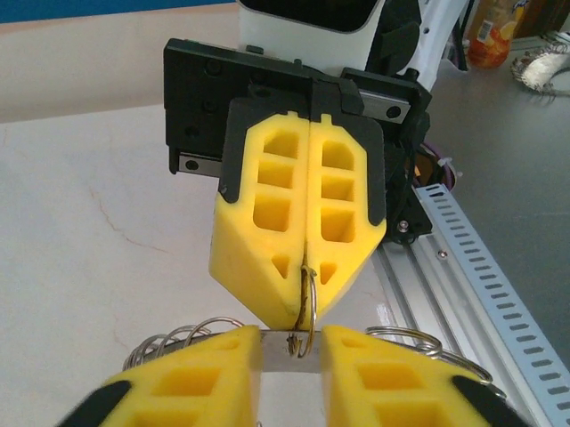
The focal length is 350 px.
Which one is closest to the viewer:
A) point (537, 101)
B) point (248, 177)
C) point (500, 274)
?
point (248, 177)

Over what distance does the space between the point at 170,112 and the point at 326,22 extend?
0.218 ft

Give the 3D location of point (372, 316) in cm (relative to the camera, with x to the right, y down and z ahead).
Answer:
(8.4, 9.9, 33.6)

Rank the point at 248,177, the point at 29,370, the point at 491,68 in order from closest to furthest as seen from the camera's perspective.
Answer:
the point at 248,177 → the point at 29,370 → the point at 491,68

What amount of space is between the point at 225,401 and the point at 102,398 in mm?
21

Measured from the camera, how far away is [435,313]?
33.6cm

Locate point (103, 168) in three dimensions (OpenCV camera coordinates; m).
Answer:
(-0.255, -0.062, 0.489)

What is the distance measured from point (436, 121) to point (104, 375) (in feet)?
1.759

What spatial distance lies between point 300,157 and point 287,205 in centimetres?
1.7

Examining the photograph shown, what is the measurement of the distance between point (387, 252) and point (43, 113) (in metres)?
0.639

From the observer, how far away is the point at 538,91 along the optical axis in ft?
1.905

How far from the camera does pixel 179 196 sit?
0.450 metres

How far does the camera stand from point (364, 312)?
0.338 m

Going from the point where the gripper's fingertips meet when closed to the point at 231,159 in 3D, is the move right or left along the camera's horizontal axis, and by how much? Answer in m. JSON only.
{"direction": "left", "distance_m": 0.017}

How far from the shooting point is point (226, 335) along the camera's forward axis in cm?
8.3

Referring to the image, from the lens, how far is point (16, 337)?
0.332 m

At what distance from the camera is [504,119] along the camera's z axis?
533mm

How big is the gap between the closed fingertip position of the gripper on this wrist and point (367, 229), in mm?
38

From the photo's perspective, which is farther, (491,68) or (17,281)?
(491,68)

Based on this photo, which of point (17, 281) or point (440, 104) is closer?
point (17, 281)

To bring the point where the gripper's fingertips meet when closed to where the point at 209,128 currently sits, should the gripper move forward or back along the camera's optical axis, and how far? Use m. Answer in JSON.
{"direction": "forward", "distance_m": 0.046}

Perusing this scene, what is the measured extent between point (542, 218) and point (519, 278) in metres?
0.100

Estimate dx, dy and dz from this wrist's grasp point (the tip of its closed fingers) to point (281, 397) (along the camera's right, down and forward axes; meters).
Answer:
(-0.005, 0.120, 0.199)

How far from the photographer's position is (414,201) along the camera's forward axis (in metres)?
0.417

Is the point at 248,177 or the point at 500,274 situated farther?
the point at 500,274

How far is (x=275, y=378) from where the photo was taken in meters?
0.302

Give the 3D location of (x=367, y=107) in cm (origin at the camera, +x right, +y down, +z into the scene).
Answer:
(3.4, -4.4, 14.4)
